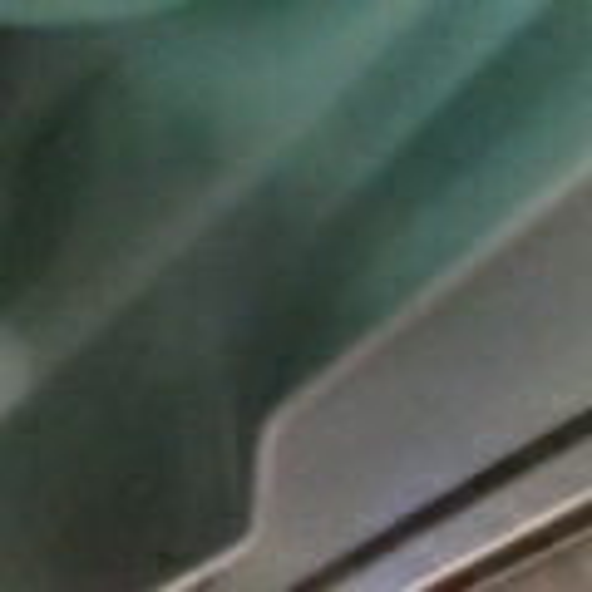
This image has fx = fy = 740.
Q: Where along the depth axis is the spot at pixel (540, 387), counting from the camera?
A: ~9.7 cm
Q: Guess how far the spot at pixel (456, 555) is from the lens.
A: ~9.9 cm
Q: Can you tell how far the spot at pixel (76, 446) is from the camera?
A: ~6.2 cm
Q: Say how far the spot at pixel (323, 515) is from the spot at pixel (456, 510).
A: ~2.3 cm
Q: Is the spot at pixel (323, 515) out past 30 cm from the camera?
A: No
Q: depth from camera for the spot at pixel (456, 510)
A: ~10.0 cm
